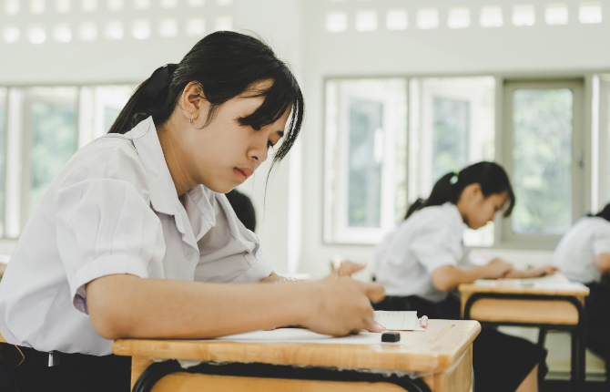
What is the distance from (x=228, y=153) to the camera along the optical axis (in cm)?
100

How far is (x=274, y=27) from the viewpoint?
170 inches

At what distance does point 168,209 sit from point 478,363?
1303 mm

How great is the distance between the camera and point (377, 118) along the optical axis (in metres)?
4.73

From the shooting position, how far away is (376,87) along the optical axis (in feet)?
15.4

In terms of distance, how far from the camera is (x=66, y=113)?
5.12 m

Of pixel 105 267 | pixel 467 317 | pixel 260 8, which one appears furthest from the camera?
pixel 260 8

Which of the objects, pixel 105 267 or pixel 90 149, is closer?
pixel 105 267

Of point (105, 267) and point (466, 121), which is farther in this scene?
point (466, 121)

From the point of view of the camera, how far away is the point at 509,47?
441 centimetres

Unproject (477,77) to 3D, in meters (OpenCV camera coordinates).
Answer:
(1.37, -0.95, 4.46)

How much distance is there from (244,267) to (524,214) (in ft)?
12.3

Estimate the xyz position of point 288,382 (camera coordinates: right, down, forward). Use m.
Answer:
(-0.02, 0.26, 0.77)

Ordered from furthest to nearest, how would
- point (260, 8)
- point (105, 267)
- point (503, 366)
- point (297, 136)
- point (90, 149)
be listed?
point (260, 8) > point (503, 366) > point (297, 136) > point (90, 149) > point (105, 267)

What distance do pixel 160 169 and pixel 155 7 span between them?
168 inches

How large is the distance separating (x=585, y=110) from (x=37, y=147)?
15.4 ft

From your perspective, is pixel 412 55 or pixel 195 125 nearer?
pixel 195 125

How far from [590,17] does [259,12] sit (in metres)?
2.56

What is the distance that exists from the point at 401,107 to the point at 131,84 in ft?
7.65

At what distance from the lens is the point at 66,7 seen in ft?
16.3

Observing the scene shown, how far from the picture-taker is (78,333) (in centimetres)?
89

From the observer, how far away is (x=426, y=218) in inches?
98.1

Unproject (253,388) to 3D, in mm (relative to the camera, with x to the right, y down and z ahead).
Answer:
(-72, 268, 781)
